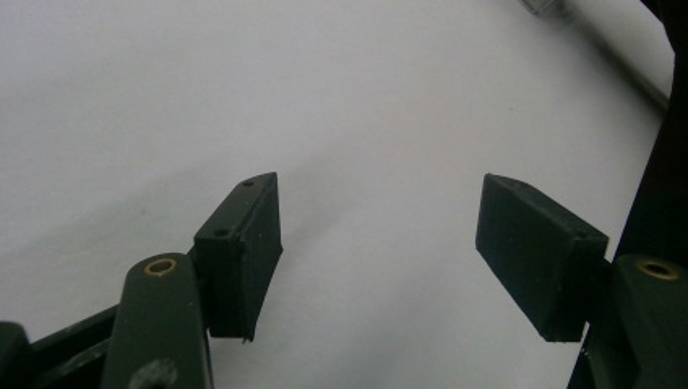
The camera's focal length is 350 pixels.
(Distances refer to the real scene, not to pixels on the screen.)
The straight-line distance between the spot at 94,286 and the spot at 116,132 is 5.9 cm.
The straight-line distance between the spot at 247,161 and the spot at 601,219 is 23.5 cm.
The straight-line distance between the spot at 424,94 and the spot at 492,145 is 5.4 cm.
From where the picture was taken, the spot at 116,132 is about 13.5 cm away.
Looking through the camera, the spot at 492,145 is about 22.2 cm away.
